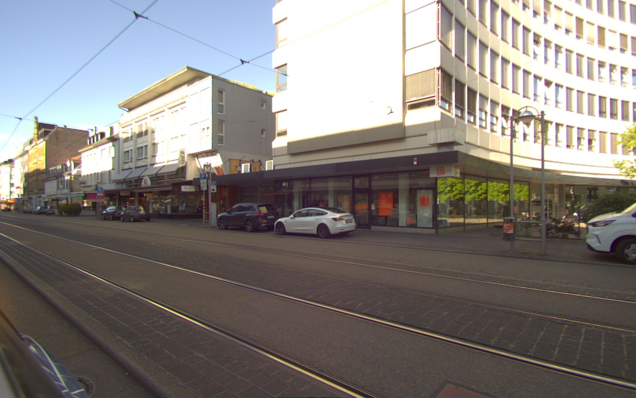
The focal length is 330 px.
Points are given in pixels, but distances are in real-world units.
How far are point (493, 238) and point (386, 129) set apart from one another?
7501 millimetres

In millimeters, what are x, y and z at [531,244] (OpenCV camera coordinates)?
(7601, 1592, 11507)

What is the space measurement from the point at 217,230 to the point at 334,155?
28.0ft

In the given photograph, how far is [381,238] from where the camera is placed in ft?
47.9

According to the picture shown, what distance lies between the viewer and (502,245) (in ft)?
38.2

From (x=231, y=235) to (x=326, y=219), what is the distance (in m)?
4.97

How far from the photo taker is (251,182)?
2649cm

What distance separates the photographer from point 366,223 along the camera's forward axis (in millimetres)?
22714

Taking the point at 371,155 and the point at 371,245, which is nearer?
the point at 371,245

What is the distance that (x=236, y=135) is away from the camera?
3140 cm

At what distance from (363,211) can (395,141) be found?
421 centimetres

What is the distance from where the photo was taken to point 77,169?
62651 mm

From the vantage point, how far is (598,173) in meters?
30.3

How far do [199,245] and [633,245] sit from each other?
12.3 meters

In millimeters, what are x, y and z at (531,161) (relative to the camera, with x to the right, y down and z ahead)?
(16638, -2724, 25179)

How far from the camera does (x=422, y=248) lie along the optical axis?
11803mm

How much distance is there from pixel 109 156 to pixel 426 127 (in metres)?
46.5

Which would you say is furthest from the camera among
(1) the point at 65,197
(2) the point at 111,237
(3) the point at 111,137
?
(1) the point at 65,197

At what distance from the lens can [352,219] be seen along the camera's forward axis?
15.6 metres

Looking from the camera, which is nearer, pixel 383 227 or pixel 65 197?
pixel 383 227

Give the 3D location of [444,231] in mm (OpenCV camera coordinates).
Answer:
(6602, 1641, 16643)

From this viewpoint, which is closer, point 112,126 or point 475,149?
point 475,149

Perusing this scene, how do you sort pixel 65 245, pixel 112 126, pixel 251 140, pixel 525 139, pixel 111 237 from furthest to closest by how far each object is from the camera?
pixel 112 126 → pixel 251 140 → pixel 525 139 → pixel 111 237 → pixel 65 245
